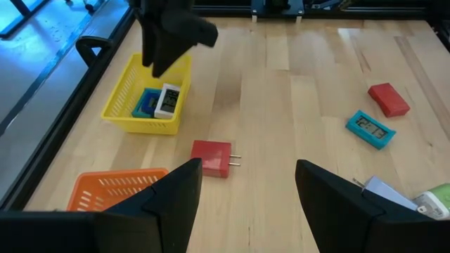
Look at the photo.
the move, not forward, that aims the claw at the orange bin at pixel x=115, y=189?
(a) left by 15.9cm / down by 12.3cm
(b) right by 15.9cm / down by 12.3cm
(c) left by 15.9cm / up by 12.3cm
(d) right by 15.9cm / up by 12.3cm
a
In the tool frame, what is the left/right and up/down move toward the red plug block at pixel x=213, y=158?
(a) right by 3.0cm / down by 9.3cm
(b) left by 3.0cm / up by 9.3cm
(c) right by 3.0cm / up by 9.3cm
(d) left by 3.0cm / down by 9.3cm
d
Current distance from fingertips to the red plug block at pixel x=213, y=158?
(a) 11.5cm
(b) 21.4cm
b
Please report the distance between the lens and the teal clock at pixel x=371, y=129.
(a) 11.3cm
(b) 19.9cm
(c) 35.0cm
c
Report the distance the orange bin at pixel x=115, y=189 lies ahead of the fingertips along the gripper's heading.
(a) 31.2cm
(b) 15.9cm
b
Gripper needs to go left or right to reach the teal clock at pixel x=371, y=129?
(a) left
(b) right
b
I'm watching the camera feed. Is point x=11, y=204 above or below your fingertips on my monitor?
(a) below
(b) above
a
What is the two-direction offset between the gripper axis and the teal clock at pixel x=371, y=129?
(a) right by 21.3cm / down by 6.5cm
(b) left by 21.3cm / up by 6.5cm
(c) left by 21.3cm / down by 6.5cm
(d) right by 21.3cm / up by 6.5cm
a
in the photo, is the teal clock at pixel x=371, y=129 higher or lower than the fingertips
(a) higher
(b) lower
a
